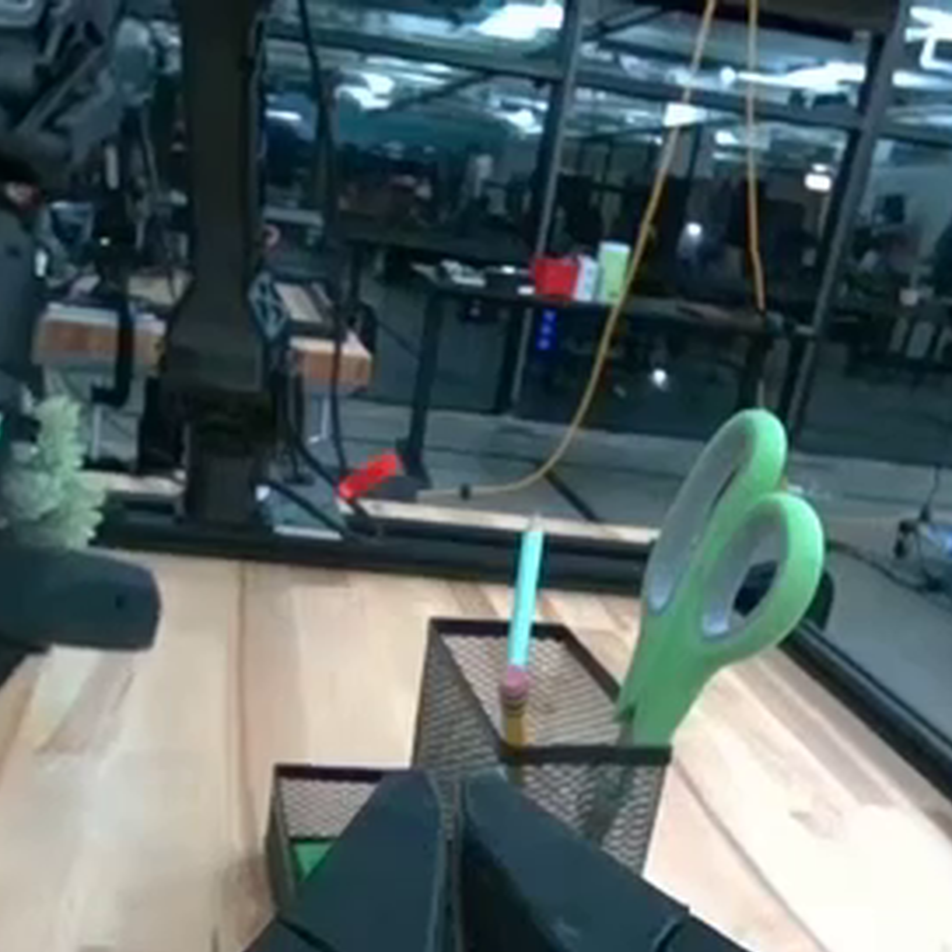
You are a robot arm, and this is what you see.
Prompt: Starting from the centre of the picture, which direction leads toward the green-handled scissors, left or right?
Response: Right

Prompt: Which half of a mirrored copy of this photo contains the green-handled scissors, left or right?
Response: Left

